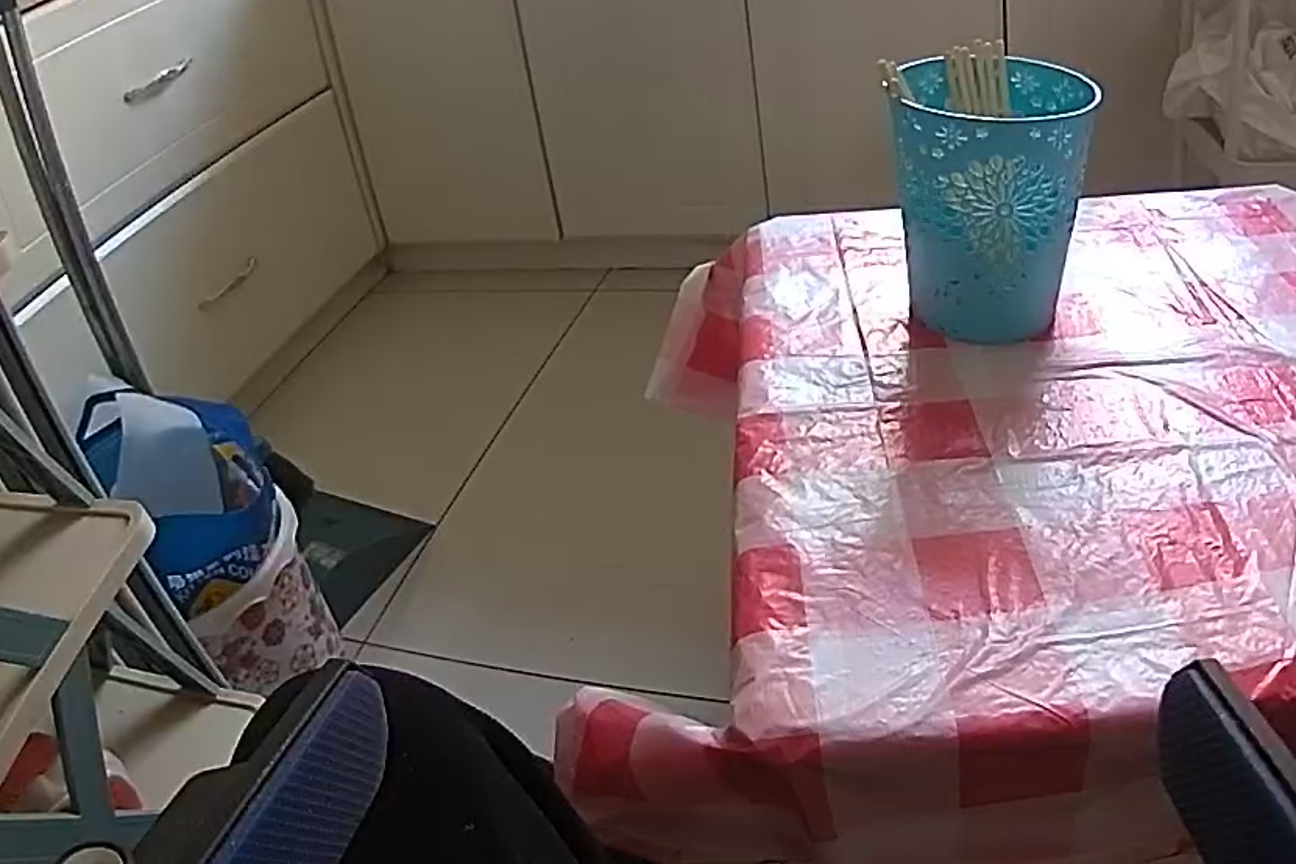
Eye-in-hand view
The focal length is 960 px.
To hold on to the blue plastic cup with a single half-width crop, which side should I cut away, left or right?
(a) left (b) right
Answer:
a
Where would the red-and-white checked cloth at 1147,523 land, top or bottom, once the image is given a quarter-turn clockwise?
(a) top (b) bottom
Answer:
b
